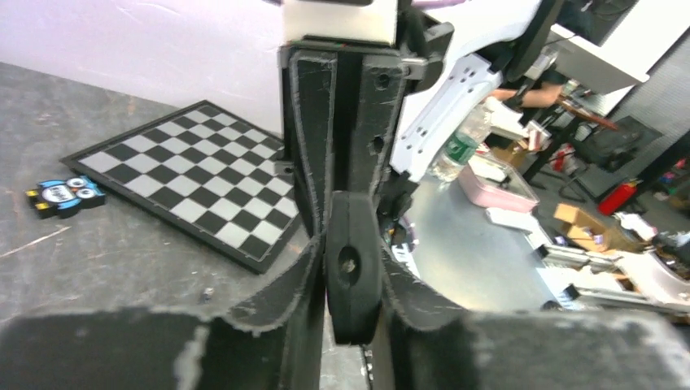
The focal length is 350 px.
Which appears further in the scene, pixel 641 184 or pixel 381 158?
pixel 641 184

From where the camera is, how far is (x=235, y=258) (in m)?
0.46

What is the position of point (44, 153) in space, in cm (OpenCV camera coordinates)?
(-43.0, -5.9, 48.8)

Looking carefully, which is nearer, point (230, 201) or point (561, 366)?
point (561, 366)

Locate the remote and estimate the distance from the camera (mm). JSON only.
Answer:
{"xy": [351, 277], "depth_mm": 98}

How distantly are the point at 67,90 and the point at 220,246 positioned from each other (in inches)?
16.97

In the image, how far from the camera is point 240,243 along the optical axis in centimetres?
48.2

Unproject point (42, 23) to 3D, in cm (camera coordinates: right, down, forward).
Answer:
(-53.2, -29.9, 60.3)

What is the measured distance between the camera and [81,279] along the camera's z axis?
0.38 m

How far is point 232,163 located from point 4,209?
288 mm

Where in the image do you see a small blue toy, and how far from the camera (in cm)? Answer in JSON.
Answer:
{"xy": [63, 196], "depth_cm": 43.1}

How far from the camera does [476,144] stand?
84.5 cm

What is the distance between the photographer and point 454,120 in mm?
505

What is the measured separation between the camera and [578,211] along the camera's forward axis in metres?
2.67

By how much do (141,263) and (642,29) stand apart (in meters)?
4.46

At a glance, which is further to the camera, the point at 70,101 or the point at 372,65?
the point at 70,101

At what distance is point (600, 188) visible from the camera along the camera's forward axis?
152.01 inches

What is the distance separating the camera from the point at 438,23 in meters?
0.31

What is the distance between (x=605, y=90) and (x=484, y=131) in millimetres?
469
